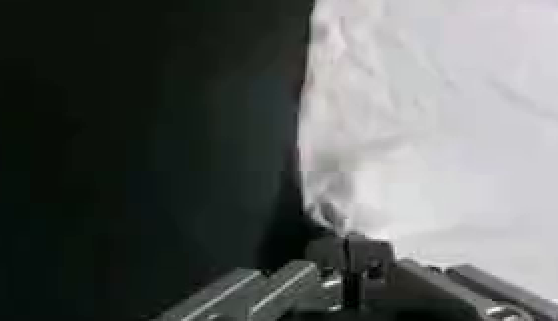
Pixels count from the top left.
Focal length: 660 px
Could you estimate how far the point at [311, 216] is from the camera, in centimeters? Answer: 28.8 centimeters or so.
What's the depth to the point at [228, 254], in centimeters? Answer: Roughly 26.8 centimeters from the viewpoint.
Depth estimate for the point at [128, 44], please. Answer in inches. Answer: 14.8 inches, roughly.
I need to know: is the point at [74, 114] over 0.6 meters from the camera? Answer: nope
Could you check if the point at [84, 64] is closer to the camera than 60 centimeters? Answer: yep
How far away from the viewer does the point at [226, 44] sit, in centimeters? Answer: That's 39.3 centimeters.
